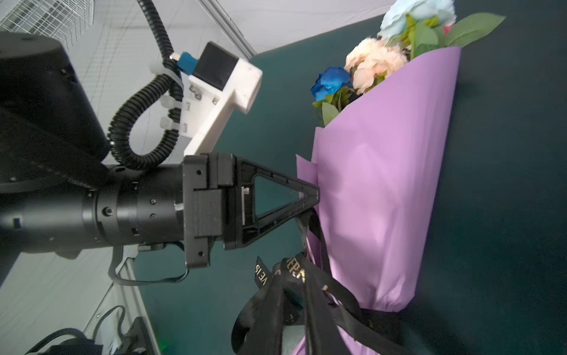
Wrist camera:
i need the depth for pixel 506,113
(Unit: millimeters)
It's about 218 millimeters away.

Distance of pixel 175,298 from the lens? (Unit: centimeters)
Looks like 39 centimeters.

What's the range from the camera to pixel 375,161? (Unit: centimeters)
I'd say 20 centimeters.

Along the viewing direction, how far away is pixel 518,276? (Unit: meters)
Somewhere near 0.16 meters.

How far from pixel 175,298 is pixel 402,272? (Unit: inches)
About 16 inches apart.

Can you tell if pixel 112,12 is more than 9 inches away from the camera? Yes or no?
yes

